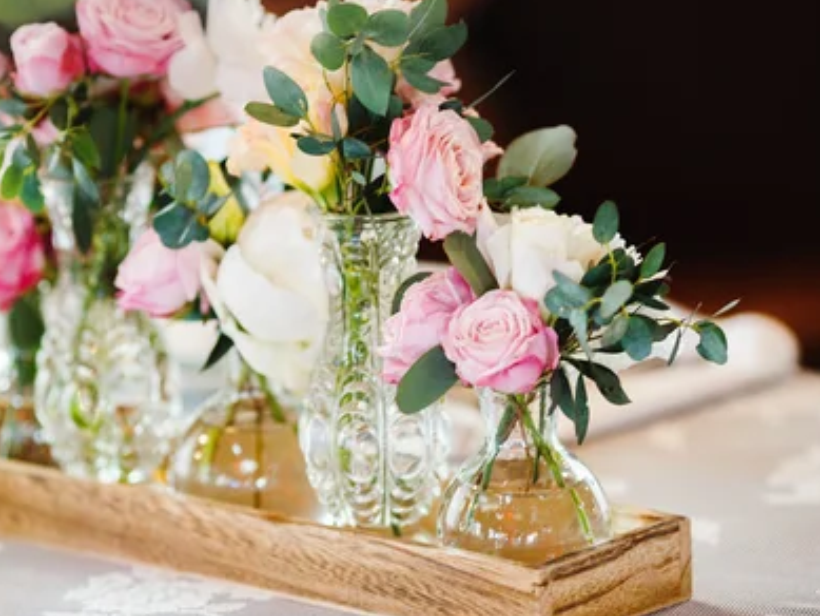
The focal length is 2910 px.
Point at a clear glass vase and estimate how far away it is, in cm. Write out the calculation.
Pixel: (359, 397)
Opposite edges: (359, 220), (380, 528)
Size in pixels = √((380 − 359)² + (528 − 220)²) = 309 px
True size ≈ 13.2 cm
Distance = focal length × true size ÷ size in pixels = 2910 × 13.2 ÷ 309 = 124.3 cm
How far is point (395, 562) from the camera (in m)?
1.211
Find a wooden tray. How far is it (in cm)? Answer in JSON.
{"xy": [323, 551], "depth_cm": 123.8}
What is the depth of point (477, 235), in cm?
117.8
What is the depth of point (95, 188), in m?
1.336
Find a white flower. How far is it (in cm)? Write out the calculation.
Pixel: (272, 292)
Opposite edges: (272, 199), (281, 389)
Size in pixels = √((281 − 272)² + (389 − 199)²) = 190 px
True size ≈ 8.2 cm
Distance = focal length × true size ÷ size in pixels = 2910 × 8.2 ÷ 190 = 125.6 cm
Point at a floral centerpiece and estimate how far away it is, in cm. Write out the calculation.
Pixel: (532, 351)
Opposite edges: (506, 553), (561, 127)
Size in pixels = √((561 − 506)² + (553 − 127)²) = 430 px
True size ≈ 17.3 cm
Distance = focal length × true size ÷ size in pixels = 2910 × 17.3 ÷ 430 = 117.1 cm
